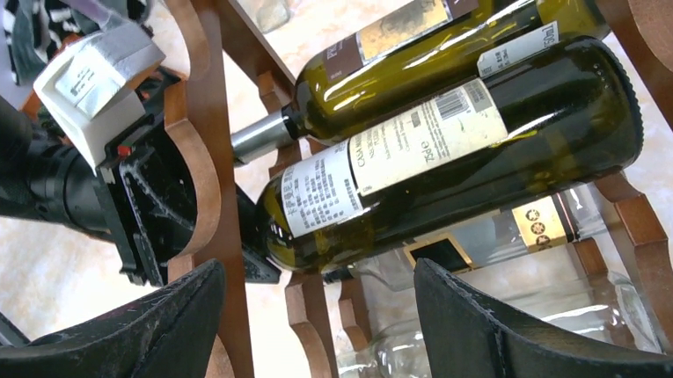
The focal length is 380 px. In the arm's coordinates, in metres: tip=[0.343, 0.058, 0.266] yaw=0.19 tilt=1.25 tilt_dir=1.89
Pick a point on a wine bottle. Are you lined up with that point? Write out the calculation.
Wine bottle: at (559, 220)
Where the gripper would land, going straight down: (417, 319)
Offset right in the image ≈ 0.125 m
Offset up in the image ≈ 0.066 m
Image right, in the arm's axes = (cos(yaw), sin(yaw)) = (cos(0.19), sin(0.19)) = (0.982, 0.189)
Image up, in the arm's axes = (-sin(yaw), cos(yaw)) = (-0.189, 0.982)
Move = offset right * image right + offset up * image up = 0.125 * (0.982, 0.189) + 0.066 * (-0.189, 0.982) = (0.110, 0.088) m
New position = tip + move = (0.343, 0.058) + (0.110, 0.088) = (0.453, 0.146) m
Length of the move = sqrt(0.110^2 + 0.088^2) = 0.141 m
Lined up (within 0.02 m)? 0.141 >= 0.02, so no
